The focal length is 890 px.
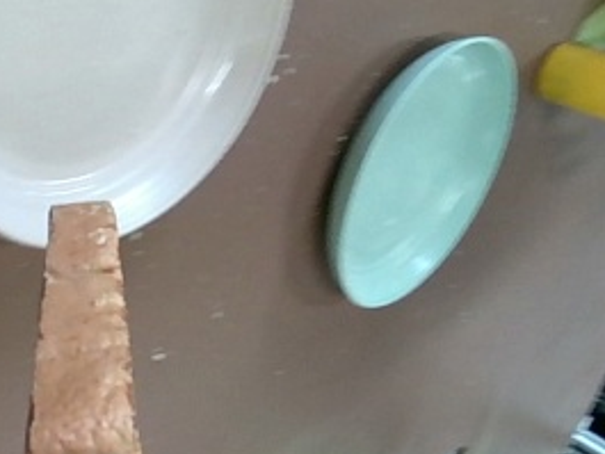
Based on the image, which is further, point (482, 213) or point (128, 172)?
point (482, 213)

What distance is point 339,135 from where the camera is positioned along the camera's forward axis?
22.80 inches

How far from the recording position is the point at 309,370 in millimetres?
692

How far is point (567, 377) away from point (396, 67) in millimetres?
942

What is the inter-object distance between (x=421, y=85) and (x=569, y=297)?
67.6 centimetres

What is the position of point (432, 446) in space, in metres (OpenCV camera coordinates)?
(0.146, 0.252, 1.037)

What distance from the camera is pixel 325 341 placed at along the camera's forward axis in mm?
692

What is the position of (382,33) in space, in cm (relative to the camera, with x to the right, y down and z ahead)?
(4.6, -11.7, 56.9)

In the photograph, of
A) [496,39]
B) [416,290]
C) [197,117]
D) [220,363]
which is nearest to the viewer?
[197,117]

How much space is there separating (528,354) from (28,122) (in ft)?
3.070

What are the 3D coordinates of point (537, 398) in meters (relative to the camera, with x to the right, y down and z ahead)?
(0.331, 0.248, 1.331)

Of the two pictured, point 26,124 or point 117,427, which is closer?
point 117,427

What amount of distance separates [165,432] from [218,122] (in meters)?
0.224

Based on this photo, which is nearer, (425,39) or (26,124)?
(26,124)

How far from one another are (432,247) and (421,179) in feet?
0.223

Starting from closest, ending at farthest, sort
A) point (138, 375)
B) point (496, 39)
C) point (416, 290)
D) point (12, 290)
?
point (12, 290)
point (138, 375)
point (496, 39)
point (416, 290)

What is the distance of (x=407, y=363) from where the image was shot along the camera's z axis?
853 mm

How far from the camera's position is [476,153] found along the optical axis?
718 millimetres

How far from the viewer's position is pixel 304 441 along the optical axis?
0.748 meters

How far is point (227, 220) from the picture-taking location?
1.697 ft

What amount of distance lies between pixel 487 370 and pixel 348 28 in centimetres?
63.2

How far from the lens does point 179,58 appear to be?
1.330 feet

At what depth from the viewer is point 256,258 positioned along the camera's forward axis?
1.843 ft
